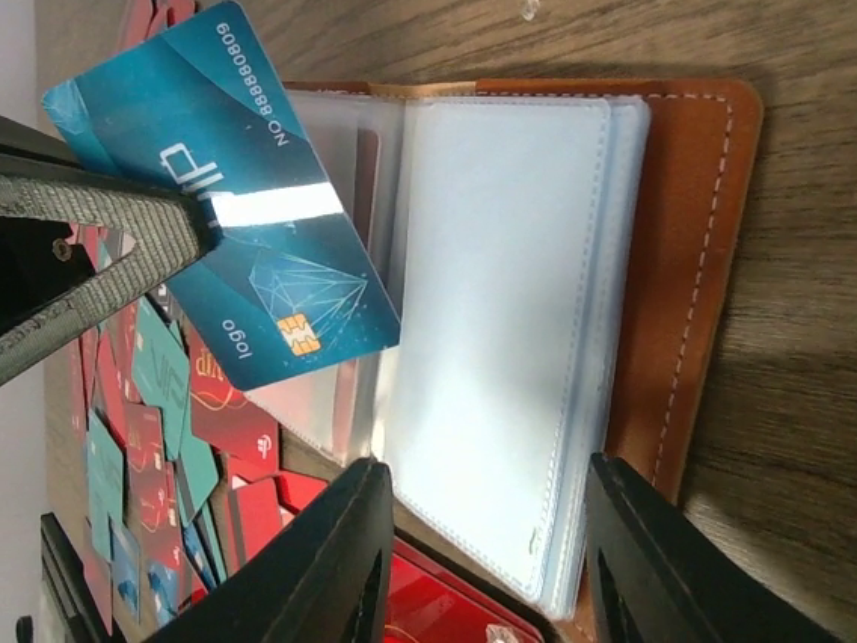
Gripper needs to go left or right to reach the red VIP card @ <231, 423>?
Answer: Left
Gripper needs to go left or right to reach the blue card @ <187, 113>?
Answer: Left
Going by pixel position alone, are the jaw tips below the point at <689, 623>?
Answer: No
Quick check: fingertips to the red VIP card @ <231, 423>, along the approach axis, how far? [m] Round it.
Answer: ~0.12 m
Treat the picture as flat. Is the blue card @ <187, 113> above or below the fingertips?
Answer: Above
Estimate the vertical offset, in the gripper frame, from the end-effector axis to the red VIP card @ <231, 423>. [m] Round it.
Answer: 0.08 m down
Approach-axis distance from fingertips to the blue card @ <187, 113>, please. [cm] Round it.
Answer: ~6 cm
